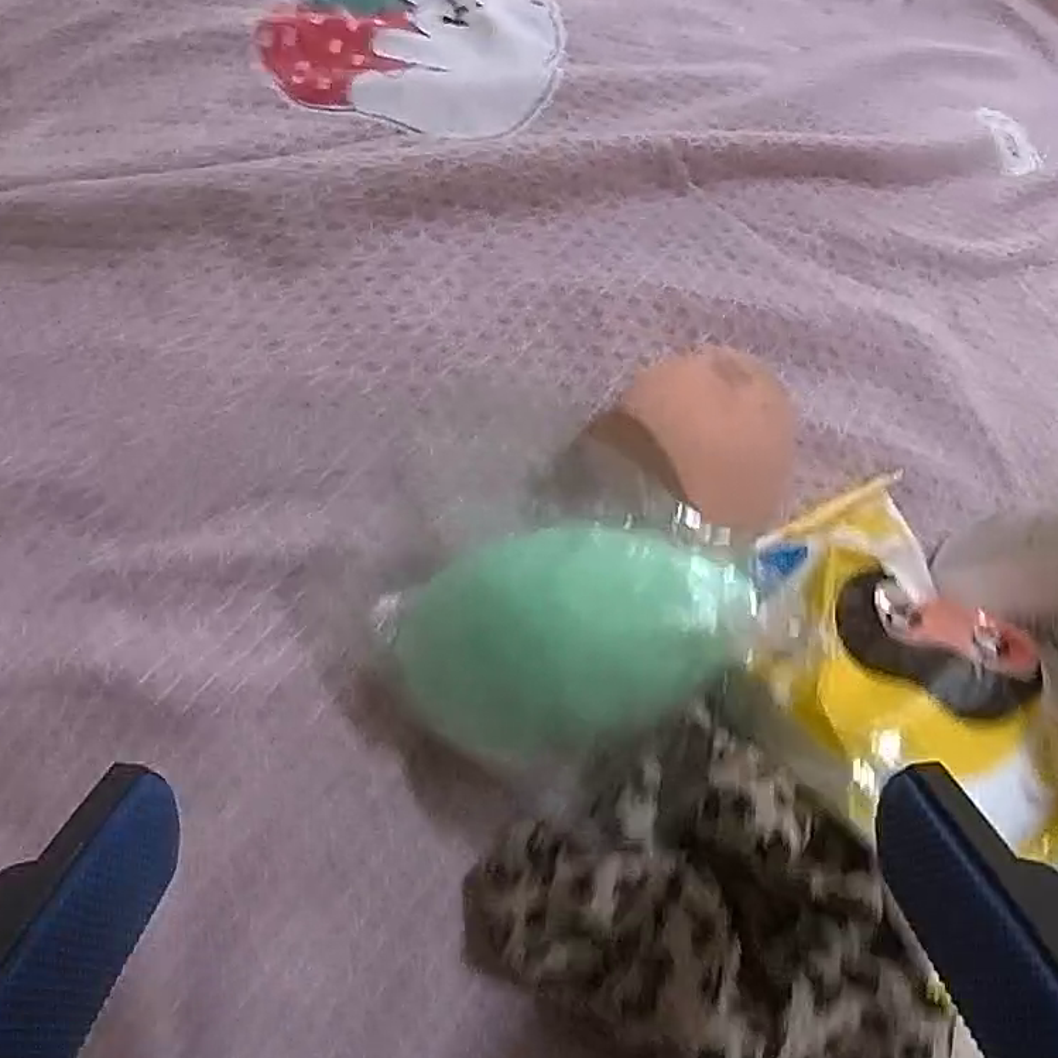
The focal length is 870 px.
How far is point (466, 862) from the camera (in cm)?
14.7
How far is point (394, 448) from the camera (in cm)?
17.3
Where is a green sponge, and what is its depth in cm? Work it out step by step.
Pixel: (555, 642)
Edge pixels: (408, 702), (733, 565)
Apparent span = sqrt((733 - 408)^2 + (702 - 565)^2) = 353 px
Physical span: about 6.1 cm
Depth = focal length * physical span / apparent span = 870 * 6.1 / 353 = 15.0 cm
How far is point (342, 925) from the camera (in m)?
0.139
